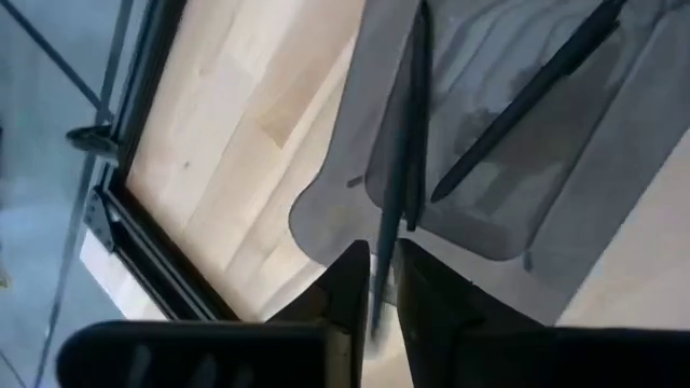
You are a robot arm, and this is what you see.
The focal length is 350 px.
the black pen at <599, 25> left/right of gripper: Right.
tool-frame up/down offset to the black pen at <599, 25>: Up by 0.08 meters.
forward gap from the jaw tips along the gripper's pointing direction to the black pen at <599, 25>: 0.10 meters.
